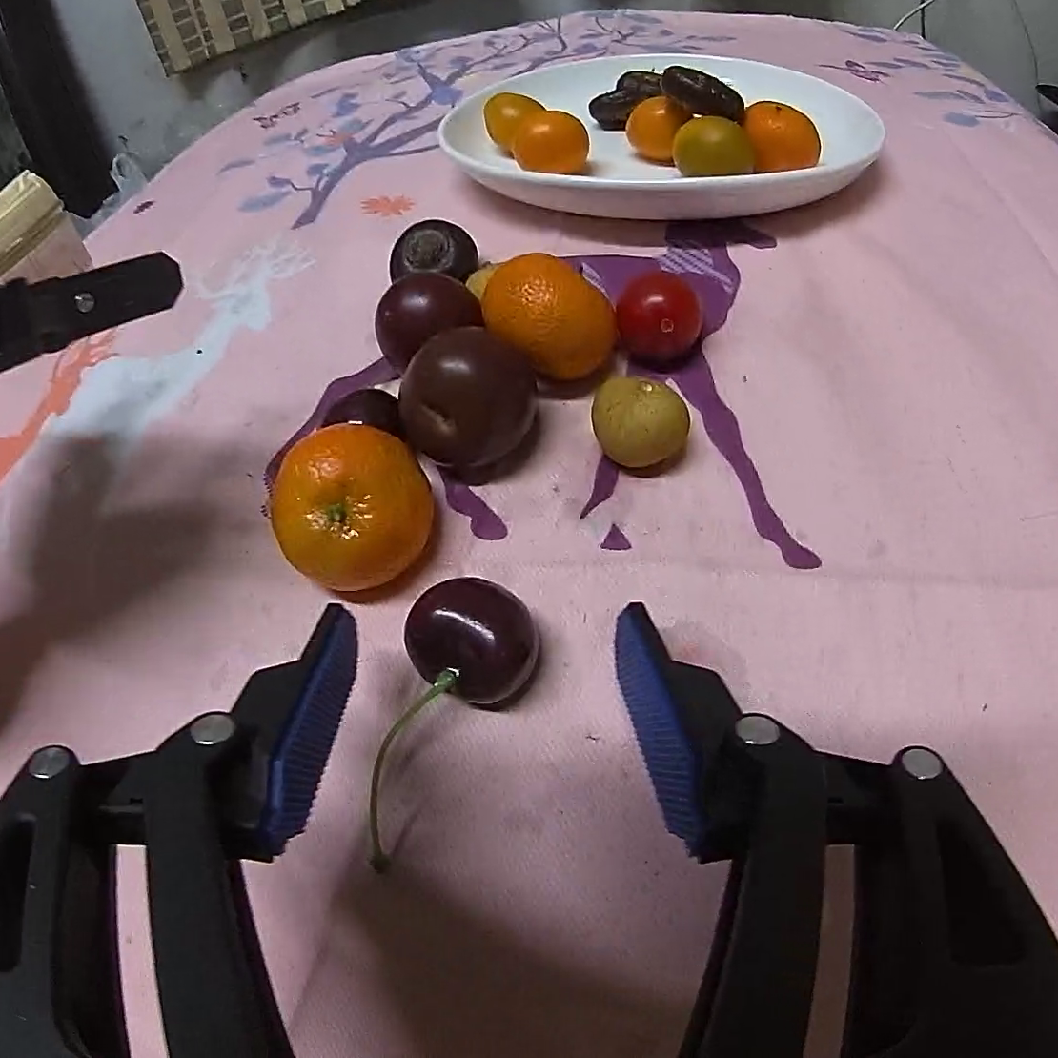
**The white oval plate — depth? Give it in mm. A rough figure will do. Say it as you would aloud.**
Two hundred forty-seven millimetres.

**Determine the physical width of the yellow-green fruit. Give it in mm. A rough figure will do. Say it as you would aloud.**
Twenty-seven millimetres.

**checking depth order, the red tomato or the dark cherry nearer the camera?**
The dark cherry.

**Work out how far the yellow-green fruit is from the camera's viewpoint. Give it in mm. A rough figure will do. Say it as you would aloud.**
One hundred fifty millimetres.

